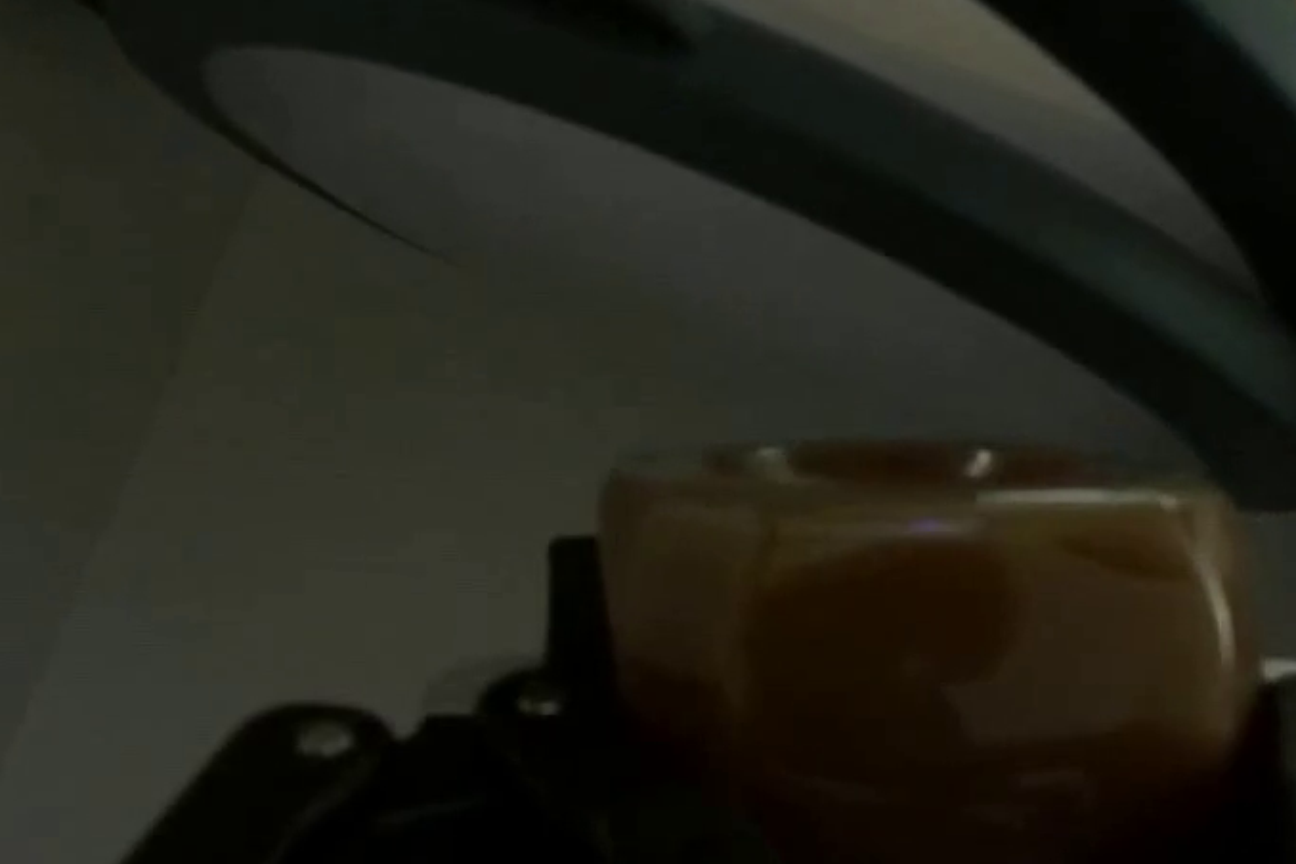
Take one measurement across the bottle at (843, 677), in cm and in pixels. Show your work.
Actual size ≈ 5.5 cm
Opposite edges: (618, 677), (1256, 677)
Size in pixels = 1256 − 618 = 638 px
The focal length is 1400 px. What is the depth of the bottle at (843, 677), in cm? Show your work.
Distance = focal length × actual size / size in pixels = 1400 × 5.5 / 638 = 12.1 cm
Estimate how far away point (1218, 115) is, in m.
0.179
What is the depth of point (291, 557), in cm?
48.6
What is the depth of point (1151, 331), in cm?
20.7
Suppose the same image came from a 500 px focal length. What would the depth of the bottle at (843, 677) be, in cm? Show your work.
Distance = focal length × actual size / size in pixels = 500 × 5.5 / 638 = 4.3 cm
